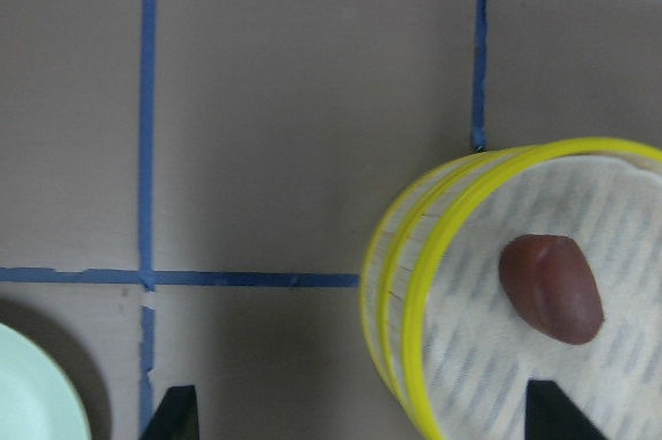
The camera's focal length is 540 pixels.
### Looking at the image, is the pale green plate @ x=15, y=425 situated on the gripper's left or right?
left

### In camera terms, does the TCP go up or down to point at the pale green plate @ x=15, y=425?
down

